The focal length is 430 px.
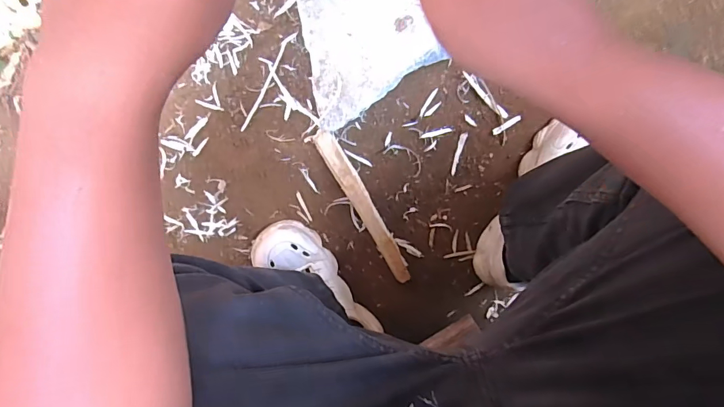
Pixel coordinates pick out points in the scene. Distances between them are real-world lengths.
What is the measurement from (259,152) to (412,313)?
1.163 feet

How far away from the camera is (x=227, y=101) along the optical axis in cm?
58.8

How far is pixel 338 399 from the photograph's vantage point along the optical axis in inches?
12.13

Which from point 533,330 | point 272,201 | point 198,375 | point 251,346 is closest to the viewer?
point 198,375

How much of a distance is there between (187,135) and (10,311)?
423 mm

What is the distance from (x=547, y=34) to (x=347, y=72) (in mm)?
343

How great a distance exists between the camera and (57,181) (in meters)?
0.186

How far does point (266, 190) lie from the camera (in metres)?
0.611

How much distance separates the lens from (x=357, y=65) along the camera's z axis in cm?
50.2

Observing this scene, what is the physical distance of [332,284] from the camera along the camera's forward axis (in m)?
0.611

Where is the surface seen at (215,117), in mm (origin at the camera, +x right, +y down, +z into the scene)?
(-199, -117, 588)

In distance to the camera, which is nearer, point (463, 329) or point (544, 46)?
point (544, 46)

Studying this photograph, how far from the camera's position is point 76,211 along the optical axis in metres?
0.189

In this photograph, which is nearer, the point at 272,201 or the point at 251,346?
the point at 251,346

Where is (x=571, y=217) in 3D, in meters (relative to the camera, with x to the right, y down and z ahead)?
(0.214, 0.014, 0.442)

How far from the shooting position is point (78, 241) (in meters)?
0.192

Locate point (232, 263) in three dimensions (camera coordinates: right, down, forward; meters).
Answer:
(-0.193, 0.090, 0.644)

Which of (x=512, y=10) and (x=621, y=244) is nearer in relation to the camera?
(x=512, y=10)

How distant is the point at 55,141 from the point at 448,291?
615mm

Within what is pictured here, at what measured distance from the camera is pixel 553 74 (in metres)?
0.188

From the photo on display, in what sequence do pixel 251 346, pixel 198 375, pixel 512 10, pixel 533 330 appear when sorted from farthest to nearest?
pixel 533 330 > pixel 251 346 > pixel 198 375 > pixel 512 10

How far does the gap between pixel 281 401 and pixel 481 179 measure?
0.492 m

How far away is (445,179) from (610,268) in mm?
370
